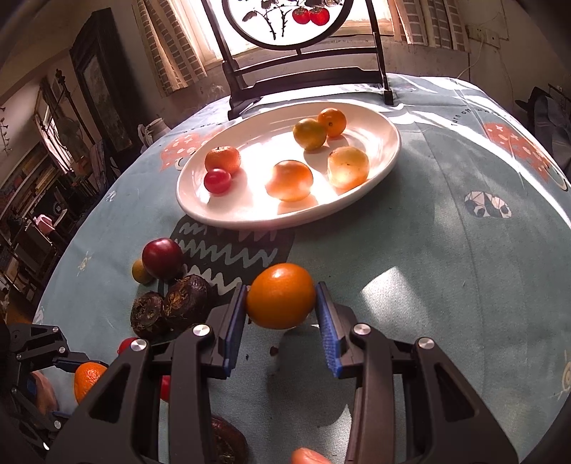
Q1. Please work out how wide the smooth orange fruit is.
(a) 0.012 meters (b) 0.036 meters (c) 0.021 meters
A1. b

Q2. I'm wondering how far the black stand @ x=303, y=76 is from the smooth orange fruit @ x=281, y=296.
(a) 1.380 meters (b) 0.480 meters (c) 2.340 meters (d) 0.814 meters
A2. b

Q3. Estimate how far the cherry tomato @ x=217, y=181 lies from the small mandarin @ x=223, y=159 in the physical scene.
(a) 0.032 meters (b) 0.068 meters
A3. a

